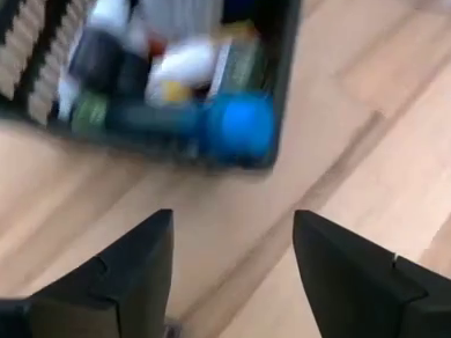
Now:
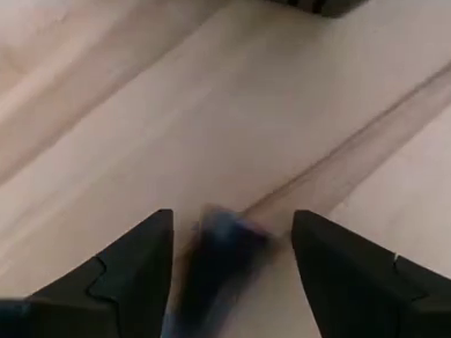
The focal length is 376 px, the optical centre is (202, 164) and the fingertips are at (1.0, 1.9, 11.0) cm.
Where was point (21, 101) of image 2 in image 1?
[6, 249]
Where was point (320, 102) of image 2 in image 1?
[221, 232]
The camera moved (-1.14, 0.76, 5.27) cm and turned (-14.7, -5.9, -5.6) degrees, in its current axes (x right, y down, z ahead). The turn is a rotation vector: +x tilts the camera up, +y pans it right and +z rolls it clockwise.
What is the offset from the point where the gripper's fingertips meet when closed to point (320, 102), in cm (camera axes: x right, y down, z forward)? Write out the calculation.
Same point in image 1: (221, 232)
Lens distortion: small
With the camera's turn undone = (221, 232) rotated by (14.7, 5.9, 5.6) degrees = (258, 138)
Shift in x = 258 - 320 = -62 px
Pixels from centre = 258 - 202 = 56 px
Depth = (focal length * move right - pixels from centre * move ahead) / shift = (376 * (-1.14) - 56 * 5.27) / (-62) = (-428.64 - 295.12) / (-62) = -723.76 / (-62) = 11.7 cm
Right of the camera = (x - centre x) * depth / focal length = (320 - 202) * 11.7 / 376 = 3.7 cm
Down from the camera = (y - centre y) * depth / focal length = (102 - 164) * 11.7 / 376 = -1.9 cm
Offset = (right, down, depth) - fingertips = (3.7, -1.9, 11.7) - (1.0, 1.9, 11.0) = (2.7, -3.8, 0.7) cm
Between the fingers? no
